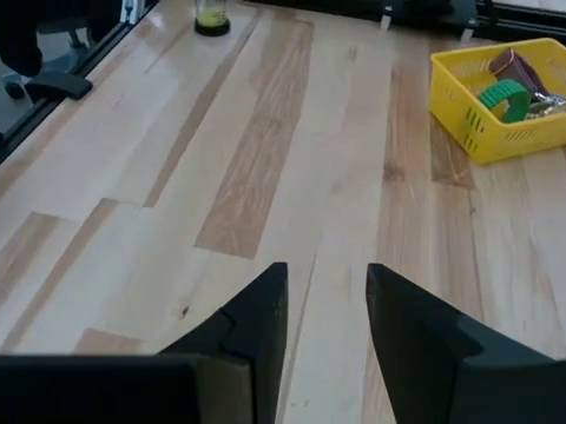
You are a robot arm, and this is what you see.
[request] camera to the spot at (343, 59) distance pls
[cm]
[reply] 45.7 cm
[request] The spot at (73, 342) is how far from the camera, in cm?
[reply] 23.9 cm
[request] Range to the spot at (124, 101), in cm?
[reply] 38.7 cm
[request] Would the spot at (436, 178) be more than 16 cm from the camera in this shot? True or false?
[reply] true
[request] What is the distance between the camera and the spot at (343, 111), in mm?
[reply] 394 mm
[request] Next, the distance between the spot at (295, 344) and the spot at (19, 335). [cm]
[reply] 17.2 cm
